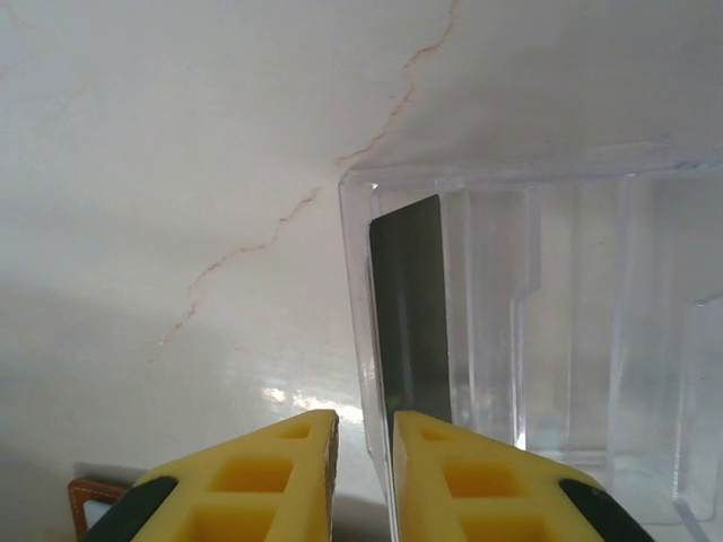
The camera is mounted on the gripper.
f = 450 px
> Distance of the point at (138,95) from the lens (mm)?
149
> How far is the point at (612,478) away from the point at (445,102) (mm)?
139
> How far is the point at (208,258) from me, looking through this camera (mm)?
160
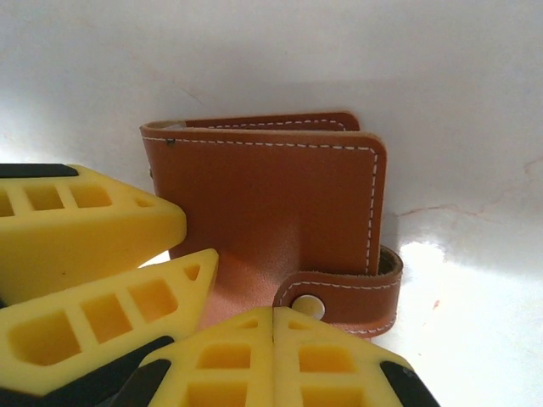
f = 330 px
> Distance of the point at (281,176) from the lens (mm)?
91
> How far is the point at (359,355) away from the point at (277,219) (mm)?
43
> How far is the point at (456,58) from me, looking through this camera (mm)?
82
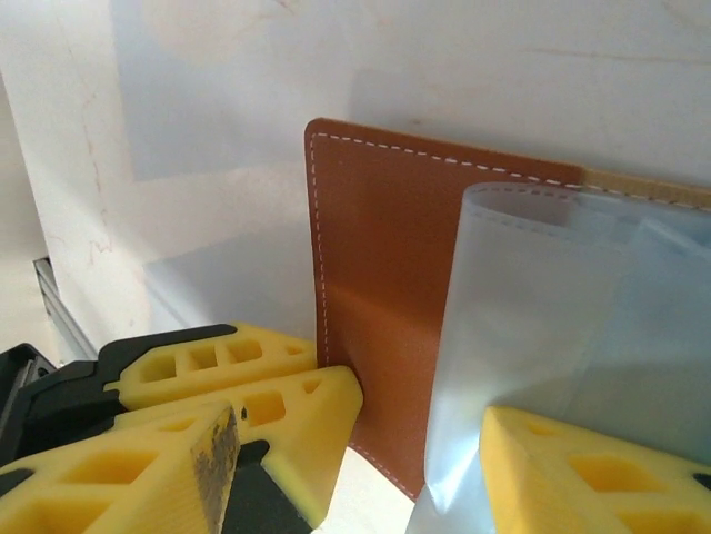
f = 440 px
> Distance of the point at (464,436) from the lens (mm)?
95
> How far is the point at (193,231) away from the point at (340,191) (mm)?
110
> How far is the point at (513,391) from me, looking through this camera (mm)?
84
